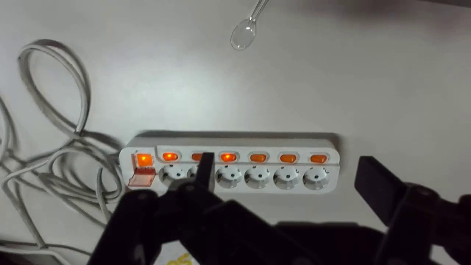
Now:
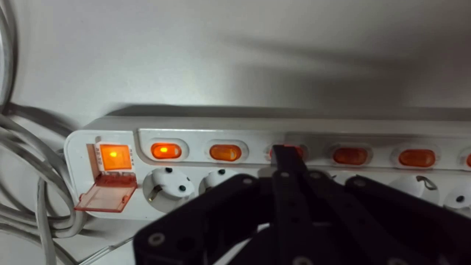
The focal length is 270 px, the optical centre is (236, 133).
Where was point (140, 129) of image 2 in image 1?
[157, 146]
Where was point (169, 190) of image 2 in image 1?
[171, 175]
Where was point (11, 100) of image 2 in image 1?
[84, 128]
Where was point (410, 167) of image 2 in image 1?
[285, 162]
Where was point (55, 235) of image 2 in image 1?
[107, 202]
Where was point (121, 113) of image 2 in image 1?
[146, 135]
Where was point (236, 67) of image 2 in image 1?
[204, 113]
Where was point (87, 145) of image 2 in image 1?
[131, 154]
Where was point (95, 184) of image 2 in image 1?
[135, 173]
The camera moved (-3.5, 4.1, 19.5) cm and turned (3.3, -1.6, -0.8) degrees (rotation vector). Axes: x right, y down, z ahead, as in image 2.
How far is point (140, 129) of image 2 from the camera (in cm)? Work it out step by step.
Match in image 1: (157, 146)
Lens distortion: small
Corrected for the turn = (157, 146) rotated by (-3.3, 1.6, 0.8) degrees = (165, 160)
Disparity in y = 160 - 129 = 31 px
Pixels from centre = 160 - 133 = 27 px
Depth = (focal length · move down - pixels from centre · move ahead) / disparity = (270 · 4.1 - 27 · 19.5) / 31 = (1107 - 526.5) / 31 = 580.5 / 31 = 18.7 cm
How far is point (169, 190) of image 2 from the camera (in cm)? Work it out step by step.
Match in image 1: (171, 175)
Lens distortion: small
Corrected for the turn = (171, 175) rotated by (-3.3, 1.6, 0.8) degrees = (178, 190)
Disparity in x = 178 - 169 = 9 px, too small to triangulate
Depth ≈ 21.7 cm
